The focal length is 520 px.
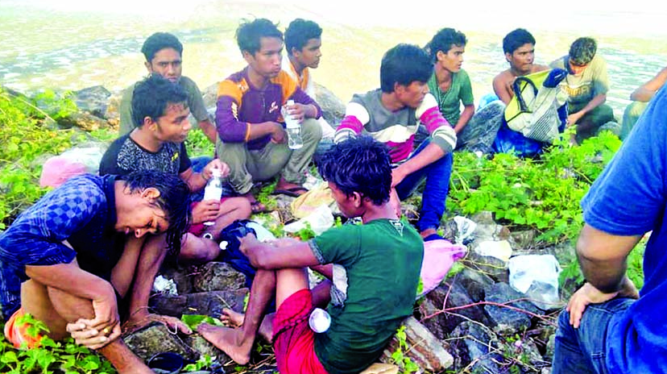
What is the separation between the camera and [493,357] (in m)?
2.90

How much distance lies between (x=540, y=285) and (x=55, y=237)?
299 centimetres

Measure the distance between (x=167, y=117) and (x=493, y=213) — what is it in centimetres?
279

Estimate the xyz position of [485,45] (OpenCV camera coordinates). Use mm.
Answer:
(4145, -3859, 14240)

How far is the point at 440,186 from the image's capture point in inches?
164

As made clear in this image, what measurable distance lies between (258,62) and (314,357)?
2801 mm

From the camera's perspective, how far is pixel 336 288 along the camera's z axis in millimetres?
2743

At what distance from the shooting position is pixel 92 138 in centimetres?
594

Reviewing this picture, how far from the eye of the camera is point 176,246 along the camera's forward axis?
3140 mm

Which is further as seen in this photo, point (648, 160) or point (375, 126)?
point (375, 126)

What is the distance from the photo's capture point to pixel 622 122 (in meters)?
6.85

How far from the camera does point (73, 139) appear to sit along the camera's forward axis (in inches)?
229

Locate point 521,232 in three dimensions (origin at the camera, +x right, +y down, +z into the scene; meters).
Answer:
(1.55, 0.37, 4.29)

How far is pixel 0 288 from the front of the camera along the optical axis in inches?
107

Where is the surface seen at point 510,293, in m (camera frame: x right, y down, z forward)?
(1.17, 0.71, 3.44)

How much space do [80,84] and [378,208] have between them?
10.2 meters

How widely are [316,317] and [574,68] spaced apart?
523cm

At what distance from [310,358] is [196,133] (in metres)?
4.38

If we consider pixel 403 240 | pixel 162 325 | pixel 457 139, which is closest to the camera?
pixel 403 240

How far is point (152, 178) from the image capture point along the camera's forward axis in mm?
2716

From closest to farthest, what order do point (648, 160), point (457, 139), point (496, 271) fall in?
point (648, 160) < point (496, 271) < point (457, 139)

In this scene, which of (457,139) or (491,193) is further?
(457,139)
